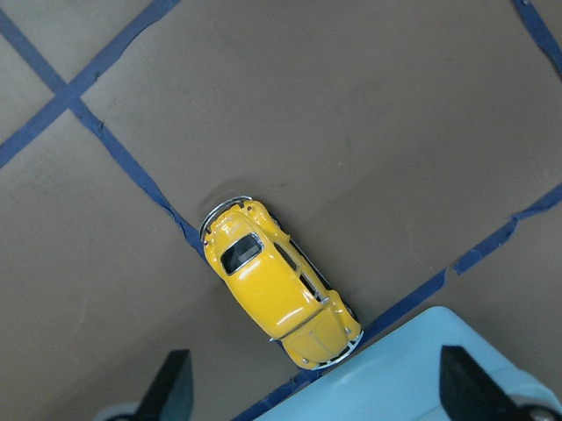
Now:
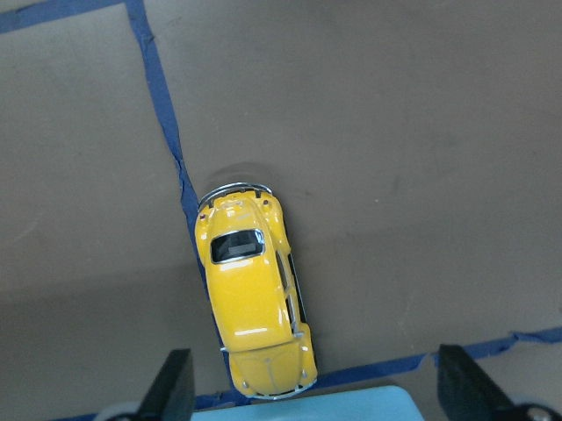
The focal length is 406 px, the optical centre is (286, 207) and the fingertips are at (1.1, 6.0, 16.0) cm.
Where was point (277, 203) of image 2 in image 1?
[260, 204]
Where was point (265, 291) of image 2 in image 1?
[281, 279]
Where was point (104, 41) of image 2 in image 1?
[67, 145]
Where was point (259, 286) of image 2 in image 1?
[274, 277]
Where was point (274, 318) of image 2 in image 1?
[300, 297]
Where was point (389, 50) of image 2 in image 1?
[287, 39]
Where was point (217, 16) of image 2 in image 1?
[142, 82]
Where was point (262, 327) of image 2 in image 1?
[294, 309]
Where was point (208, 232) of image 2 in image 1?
[216, 253]
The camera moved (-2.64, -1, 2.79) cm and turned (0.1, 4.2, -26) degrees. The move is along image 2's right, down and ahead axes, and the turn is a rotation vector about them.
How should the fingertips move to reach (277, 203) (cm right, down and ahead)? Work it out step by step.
Match in image 1: (260, 204)
Lens distortion: small
With the camera's turn undone = (260, 204) rotated by (-0.1, -4.2, 26) degrees = (235, 187)
Disparity in x = 235 - 277 = -42 px
Pixels from centre = 235 - 286 = -51 px
Depth = (focal length * move right - pixels from centre * move ahead) / disparity = (406 * (-2.64) - (-51) * 2.79) / (-42) = (-1071.84 - (-142.29)) / (-42) = -929.55 / (-42) = 22.1 cm
Right of the camera = (x - centre x) * depth / focal length = (277 - 286) * 22.1 / 406 = -0.5 cm
Down from the camera = (y - centre y) * depth / focal length = (203 - 207) * 22.1 / 406 = -0.2 cm
From the fingertips = (right, down, depth) - fingertips = (-0.5, -0.2, 22.1) - (1.1, 6.0, 16.0) = (-1.6, -6.2, 6.1) cm
Between the fingers? no
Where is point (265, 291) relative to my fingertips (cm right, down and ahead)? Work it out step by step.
Match in image 1: (281, 279)
Lens distortion: small
With the camera's turn undone = (281, 279) rotated by (-0.1, -4.2, 26) degrees = (221, 264)
Disparity in x = 221 - 265 = -44 px
Pixels from centre = 221 - 286 = -65 px
Depth = (focal length * move right - pixels from centre * move ahead) / disparity = (406 * (-2.64) - (-65) * 2.79) / (-44) = (-1071.84 - (-181.35)) / (-44) = -890.49 / (-44) = 20.2 cm
Right of the camera = (x - centre x) * depth / focal length = (265 - 286) * 20.2 / 406 = -1.0 cm
Down from the camera = (y - centre y) * depth / focal length = (291 - 207) * 20.2 / 406 = 4.2 cm
From the fingertips = (right, down, depth) - fingertips = (-1.0, 4.2, 20.2) - (1.1, 6.0, 16.0) = (-2.1, -1.8, 4.2) cm
Between the fingers? no
